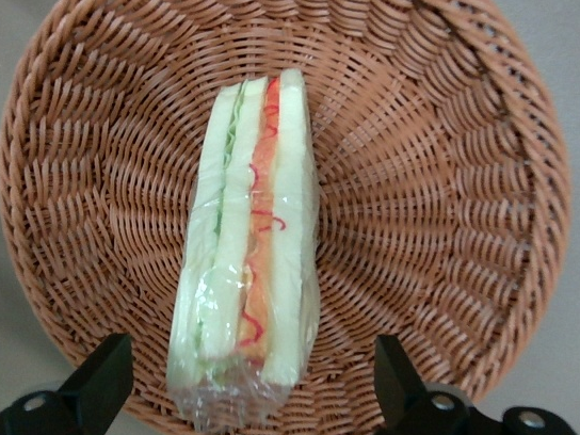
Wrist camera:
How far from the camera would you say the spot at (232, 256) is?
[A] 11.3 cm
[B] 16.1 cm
[B]
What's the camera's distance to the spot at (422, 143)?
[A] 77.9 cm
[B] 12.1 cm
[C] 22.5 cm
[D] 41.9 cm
[C]
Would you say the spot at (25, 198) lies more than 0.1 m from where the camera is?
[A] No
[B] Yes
[B]
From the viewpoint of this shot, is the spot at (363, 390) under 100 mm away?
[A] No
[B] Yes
[A]
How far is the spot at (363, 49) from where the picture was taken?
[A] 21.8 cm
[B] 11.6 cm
[A]
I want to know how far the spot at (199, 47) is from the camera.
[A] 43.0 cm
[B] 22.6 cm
[B]
